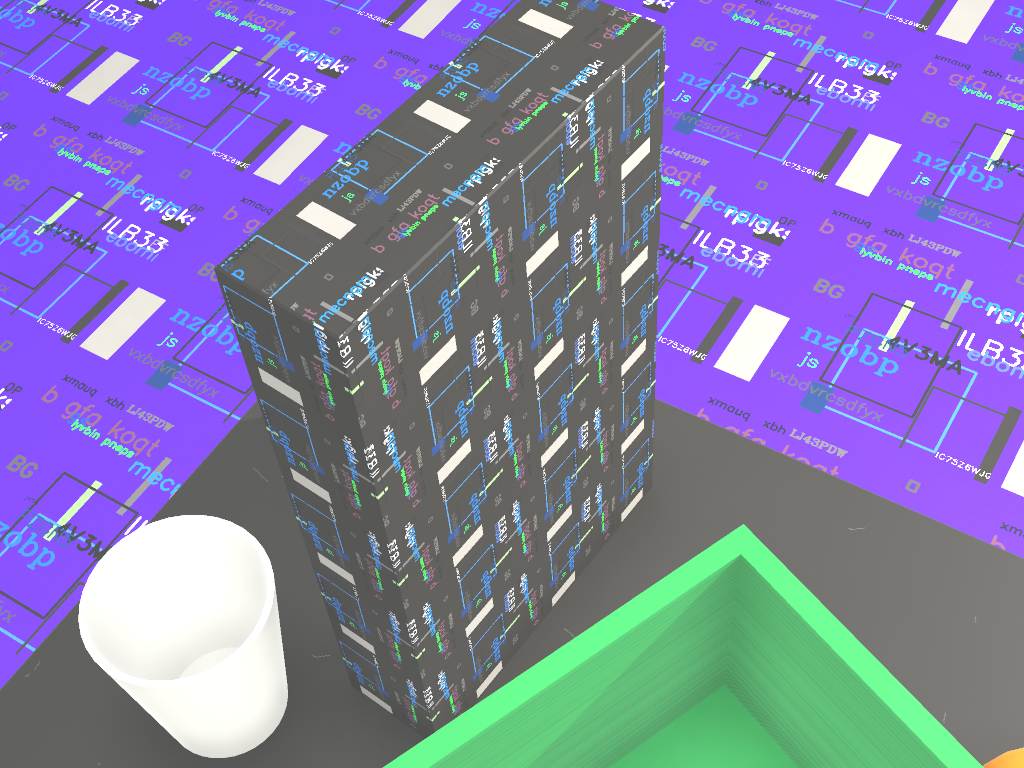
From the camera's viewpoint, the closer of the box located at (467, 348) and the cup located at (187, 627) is the box.
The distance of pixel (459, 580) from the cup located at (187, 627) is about 16.2 centimetres.
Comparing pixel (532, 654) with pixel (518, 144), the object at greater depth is pixel (532, 654).
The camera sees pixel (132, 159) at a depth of 224.2 centimetres.
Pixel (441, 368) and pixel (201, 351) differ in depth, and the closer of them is pixel (441, 368).
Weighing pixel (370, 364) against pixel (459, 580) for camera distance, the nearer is pixel (370, 364).
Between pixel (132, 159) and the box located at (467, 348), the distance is 187.3 centimetres.
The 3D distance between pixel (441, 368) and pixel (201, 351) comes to 155.5 centimetres.
